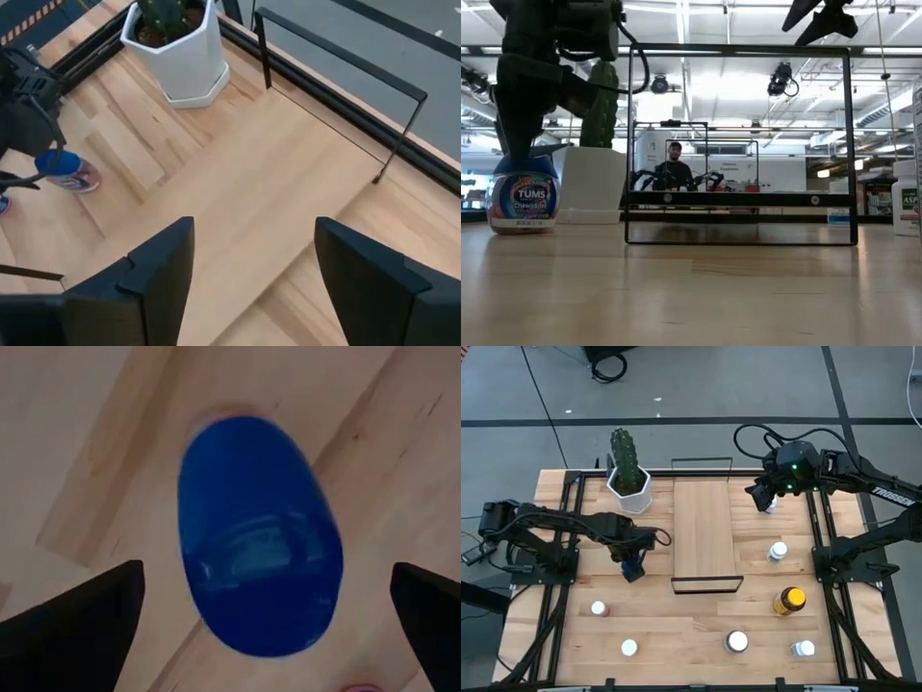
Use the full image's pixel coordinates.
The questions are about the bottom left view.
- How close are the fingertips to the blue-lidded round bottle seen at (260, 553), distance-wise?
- approx. 2.9cm
